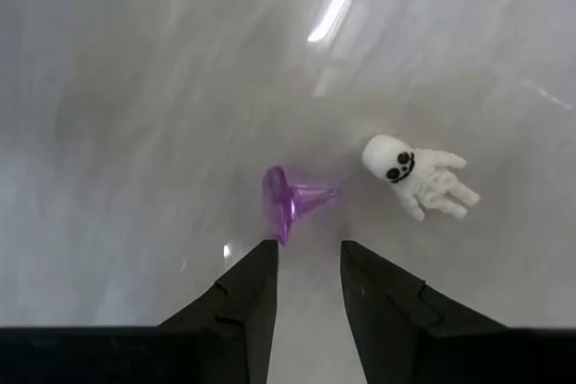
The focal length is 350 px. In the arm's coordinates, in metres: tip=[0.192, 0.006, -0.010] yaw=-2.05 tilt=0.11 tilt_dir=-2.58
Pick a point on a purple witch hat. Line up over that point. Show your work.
Purple witch hat: pixel (290, 198)
Where the gripper would land: (309, 254)
Offset right in the image: about -0.007 m
Offset up in the image: about 0.020 m
Image right, in the arm's axes = (cos(yaw), sin(yaw)) = (cos(-2.05), sin(-2.05)) = (-0.461, -0.887)
Image up, in the arm's axes = (-sin(yaw), cos(yaw)) = (0.887, -0.461)
Move = offset right * image right + offset up * image up = -0.007 * (-0.461, -0.887) + 0.020 * (0.887, -0.461) = (0.021, -0.003) m
Target = tip + move = (0.192, 0.006) + (0.021, -0.003) = (0.213, 0.003) m
Length of the move = sqrt(0.021^2 + (-0.003)^2) = 0.021 m
Lined up to begin with (within 0.02 m)? 0.021 >= 0.02, so no
